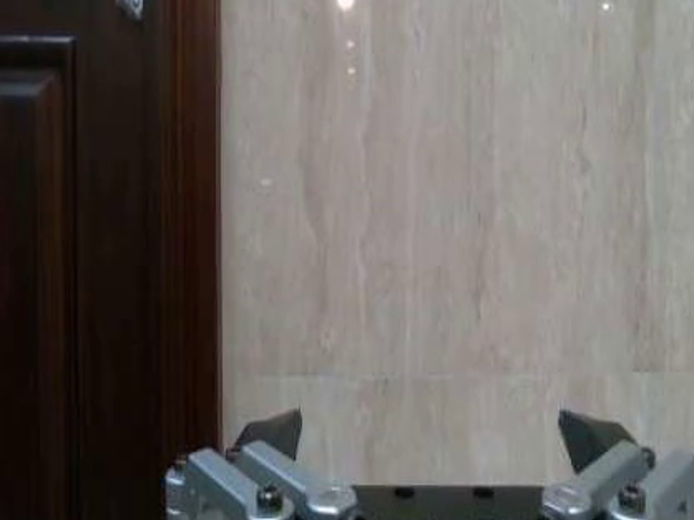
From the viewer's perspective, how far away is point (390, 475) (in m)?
0.53

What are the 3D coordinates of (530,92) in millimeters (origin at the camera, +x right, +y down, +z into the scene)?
(182, -125, 516)

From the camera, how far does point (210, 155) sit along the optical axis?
0.51 m

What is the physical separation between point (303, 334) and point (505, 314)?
0.20 m

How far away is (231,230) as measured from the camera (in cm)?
52.8

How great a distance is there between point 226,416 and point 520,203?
32.6cm

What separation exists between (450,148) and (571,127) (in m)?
0.12

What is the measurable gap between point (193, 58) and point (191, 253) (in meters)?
0.13

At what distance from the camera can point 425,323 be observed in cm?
52.6

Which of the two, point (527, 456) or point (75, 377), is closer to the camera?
point (527, 456)

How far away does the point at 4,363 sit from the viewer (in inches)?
25.36

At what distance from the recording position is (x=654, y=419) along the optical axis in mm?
522

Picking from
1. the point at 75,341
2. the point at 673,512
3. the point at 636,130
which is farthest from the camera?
the point at 75,341

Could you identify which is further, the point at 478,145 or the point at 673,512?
the point at 478,145

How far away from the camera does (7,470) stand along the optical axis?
651 millimetres

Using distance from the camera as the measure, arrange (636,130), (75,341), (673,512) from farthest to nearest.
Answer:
(75,341), (636,130), (673,512)

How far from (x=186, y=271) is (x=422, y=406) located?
243 mm

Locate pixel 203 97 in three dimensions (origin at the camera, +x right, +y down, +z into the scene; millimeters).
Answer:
(-129, -112, 505)

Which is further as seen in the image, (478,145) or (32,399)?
(32,399)

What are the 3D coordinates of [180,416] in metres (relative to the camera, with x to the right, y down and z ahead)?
(-0.153, 0.108, 0.518)

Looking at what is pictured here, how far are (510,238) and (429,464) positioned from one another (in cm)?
18.6

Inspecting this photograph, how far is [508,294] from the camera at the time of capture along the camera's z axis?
0.52 metres

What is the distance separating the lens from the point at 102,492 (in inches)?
25.48
